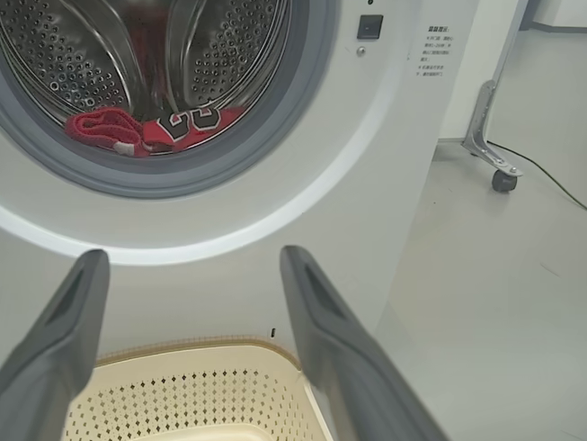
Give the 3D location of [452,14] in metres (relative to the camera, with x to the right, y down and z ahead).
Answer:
(0.133, -0.175, 0.396)

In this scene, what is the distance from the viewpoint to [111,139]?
42.9 centimetres

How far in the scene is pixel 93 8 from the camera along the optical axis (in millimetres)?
597

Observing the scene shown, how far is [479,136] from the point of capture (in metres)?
1.256

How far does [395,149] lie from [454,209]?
0.669 meters

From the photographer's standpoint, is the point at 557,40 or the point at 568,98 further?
the point at 557,40

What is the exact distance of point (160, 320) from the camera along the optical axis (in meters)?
0.494

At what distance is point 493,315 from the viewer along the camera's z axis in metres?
0.807

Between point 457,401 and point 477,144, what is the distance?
78.5cm

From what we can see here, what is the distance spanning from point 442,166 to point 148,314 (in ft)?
3.223

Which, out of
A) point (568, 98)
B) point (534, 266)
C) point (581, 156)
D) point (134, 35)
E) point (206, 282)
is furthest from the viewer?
point (568, 98)

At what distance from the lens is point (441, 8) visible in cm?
38.9

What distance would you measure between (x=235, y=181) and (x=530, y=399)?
0.509 m

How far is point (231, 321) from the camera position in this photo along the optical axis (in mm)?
530

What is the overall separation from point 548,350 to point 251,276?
0.511 m

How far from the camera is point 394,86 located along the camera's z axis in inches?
16.63

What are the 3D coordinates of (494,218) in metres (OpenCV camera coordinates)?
(0.423, -0.008, 1.070)

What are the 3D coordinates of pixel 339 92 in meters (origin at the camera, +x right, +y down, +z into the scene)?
(0.042, -0.120, 0.422)

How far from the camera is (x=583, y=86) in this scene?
2.064 meters

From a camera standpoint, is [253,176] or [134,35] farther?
[134,35]

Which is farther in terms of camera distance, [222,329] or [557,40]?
[557,40]

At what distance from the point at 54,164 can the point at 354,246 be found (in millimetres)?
332

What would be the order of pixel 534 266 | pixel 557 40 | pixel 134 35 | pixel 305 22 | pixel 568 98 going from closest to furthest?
1. pixel 305 22
2. pixel 134 35
3. pixel 534 266
4. pixel 568 98
5. pixel 557 40
